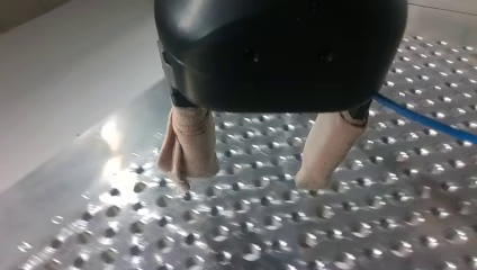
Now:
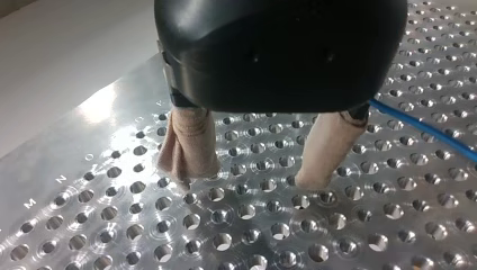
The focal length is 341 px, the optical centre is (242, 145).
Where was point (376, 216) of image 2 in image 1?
out of view
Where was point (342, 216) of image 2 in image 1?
out of view
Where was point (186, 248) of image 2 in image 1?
out of view
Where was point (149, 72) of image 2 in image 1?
[127, 117]
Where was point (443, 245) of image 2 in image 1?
out of view
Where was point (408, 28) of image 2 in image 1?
[397, 66]
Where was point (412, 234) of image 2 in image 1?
out of view
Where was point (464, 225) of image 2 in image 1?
out of view
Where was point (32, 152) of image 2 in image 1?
out of view
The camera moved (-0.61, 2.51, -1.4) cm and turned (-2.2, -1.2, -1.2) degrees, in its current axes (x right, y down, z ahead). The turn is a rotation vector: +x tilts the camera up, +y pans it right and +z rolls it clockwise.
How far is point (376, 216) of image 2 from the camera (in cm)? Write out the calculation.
Match in image 1: out of view, so can't triangulate
Depth ≈ 16.9 cm
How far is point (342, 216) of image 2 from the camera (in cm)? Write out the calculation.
Match in image 1: out of view, so can't triangulate
Depth ≈ 17.0 cm
